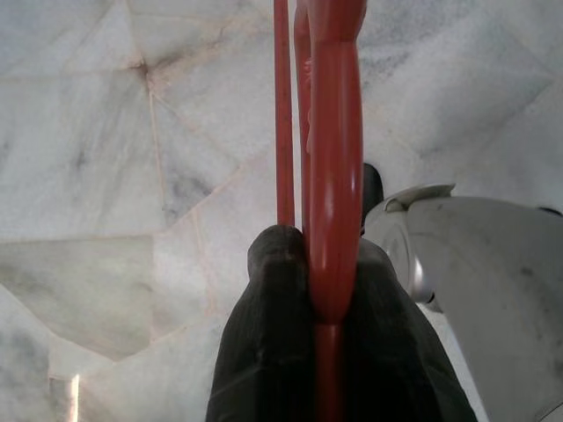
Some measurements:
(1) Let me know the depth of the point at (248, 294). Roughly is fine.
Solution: 3 inches
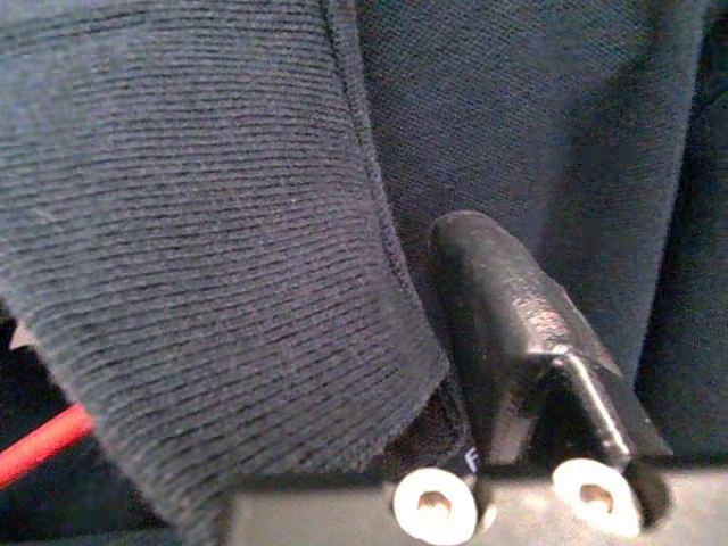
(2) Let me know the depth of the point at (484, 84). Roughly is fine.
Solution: 4 inches
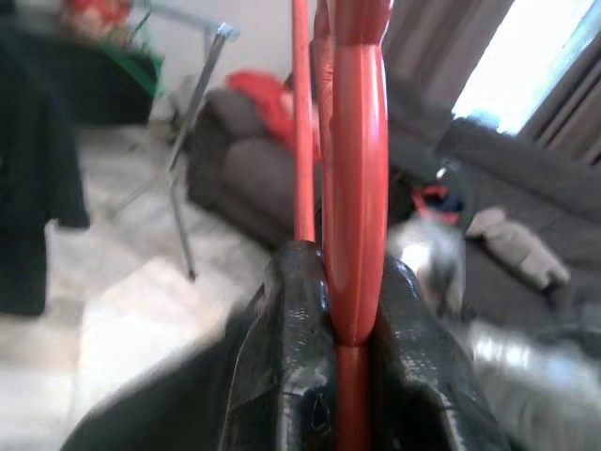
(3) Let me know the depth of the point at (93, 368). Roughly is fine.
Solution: 37 inches
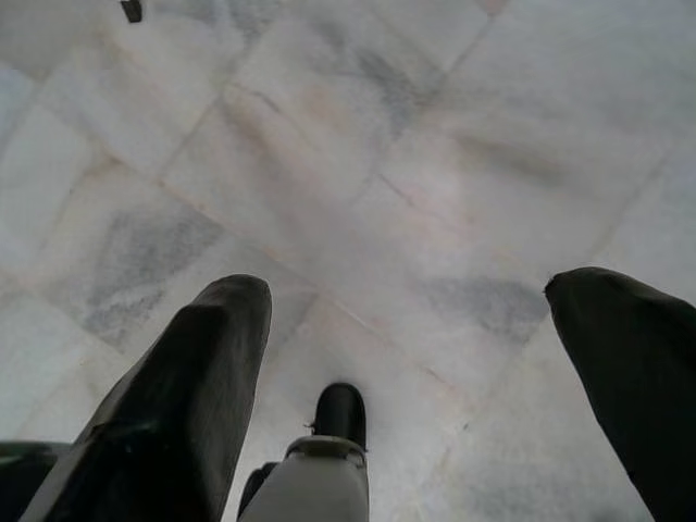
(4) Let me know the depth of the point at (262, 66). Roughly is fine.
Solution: 27 inches
